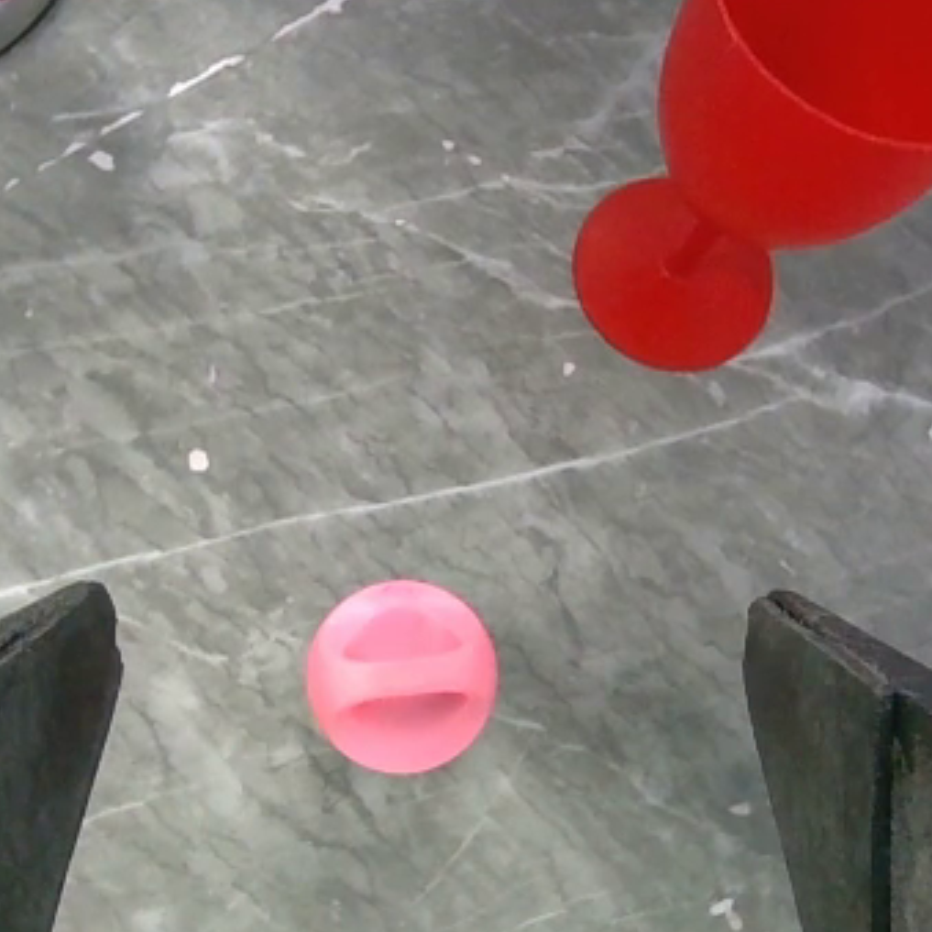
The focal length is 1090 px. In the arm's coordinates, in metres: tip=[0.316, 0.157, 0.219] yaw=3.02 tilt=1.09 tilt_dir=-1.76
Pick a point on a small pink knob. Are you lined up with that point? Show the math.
Small pink knob: pixel (400, 666)
Where the gripper would land if lowered straight down: (409, 635)
Error right in the image ~ -0.002 m
Error up in the image ~ -0.007 m
Image right, in the arm's axes = (cos(yaw), sin(yaw)) = (cos(3.02), sin(3.02)) = (-0.993, 0.121)
Image up, in the arm's axes = (-sin(yaw), cos(yaw)) = (-0.121, -0.993)
Move = error right * image right + error up * image up = -0.002 * (-0.993, 0.121) + (-0.007) * (-0.121, -0.993) = (0.003, 0.007) m
New position = tip + move = (0.316, 0.157) + (0.003, 0.007) = (0.319, 0.164) m
Distance to move = sqrt(0.003**2 + 0.007**2) = 0.008 m
Lined up (within 0.02 m)? 0.008 < 0.02, so yes
